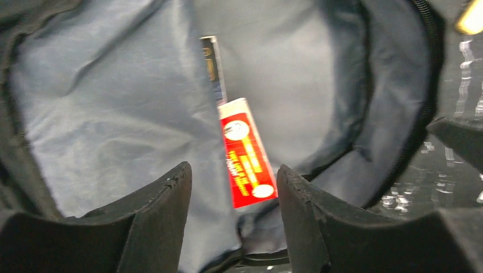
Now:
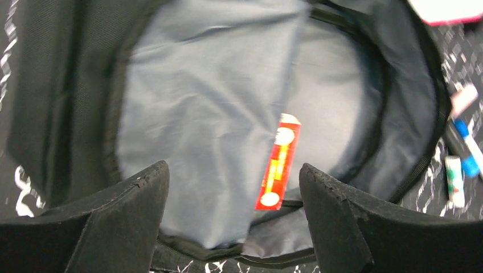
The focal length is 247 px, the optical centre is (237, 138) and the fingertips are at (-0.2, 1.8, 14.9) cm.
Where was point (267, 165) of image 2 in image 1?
[228, 170]
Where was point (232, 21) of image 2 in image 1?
[95, 51]
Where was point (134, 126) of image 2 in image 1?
[67, 196]
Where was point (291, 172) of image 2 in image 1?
[272, 158]
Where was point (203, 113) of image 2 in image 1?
[129, 152]
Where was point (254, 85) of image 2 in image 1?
[165, 100]
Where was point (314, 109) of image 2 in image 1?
[271, 76]
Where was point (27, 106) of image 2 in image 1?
out of view
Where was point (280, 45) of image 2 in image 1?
[169, 42]
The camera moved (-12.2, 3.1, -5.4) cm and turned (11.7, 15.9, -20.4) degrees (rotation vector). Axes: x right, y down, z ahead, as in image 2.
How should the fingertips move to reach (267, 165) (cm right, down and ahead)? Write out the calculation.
Same point in image 1: (228, 170)
Lens distortion: small
With the camera's turn undone = (228, 170) rotated by (-11.7, -15.9, 20.4) degrees = (134, 207)
Shift in x = 134 - 267 = -133 px
Pixels from centre = 134 - 237 = -103 px
Depth = (focal length · move right - pixels from centre · move ahead) / shift = (247 · (-12.2) - (-103) · (-5.4)) / (-133) = (-3013.4 - 556.2) / (-133) = -3569.6 / (-133) = 26.8 cm
Right of the camera = (x - centre x) · depth / focal length = (267 - 237) · 26.8 / 247 = 3.3 cm
Down from the camera = (y - centre y) · depth / focal length = (165 - 138) · 26.8 / 247 = 2.9 cm
Offset = (right, down, depth) - fingertips = (3.3, 2.9, 26.8) - (-0.2, 1.8, 14.9) = (3.5, 1.1, 11.9) cm
Between the fingers? no
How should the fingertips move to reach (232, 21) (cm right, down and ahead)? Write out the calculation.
Same point in image 1: (95, 51)
Lens distortion: small
With the camera's turn undone = (95, 51) rotated by (-11.7, -15.9, 20.4) degrees = (41, 31)
Shift in x = 41 - 232 = -191 px
Pixels from centre = 41 - 237 = -196 px
Depth = (focal length · move right - pixels from centre · move ahead) / shift = (247 · (-12.2) - (-196) · (-5.4)) / (-191) = (-3013.4 - 1058.4) / (-191) = -4071.8 / (-191) = 21.3 cm
Right of the camera = (x - centre x) · depth / focal length = (232 - 237) · 21.3 / 247 = -0.4 cm
Down from the camera = (y - centre y) · depth / focal length = (21 - 138) · 21.3 / 247 = -10.1 cm
Offset = (right, down, depth) - fingertips = (-0.4, -10.1, 21.3) - (-0.2, 1.8, 14.9) = (-0.2, -11.9, 6.4) cm
Between the fingers? no
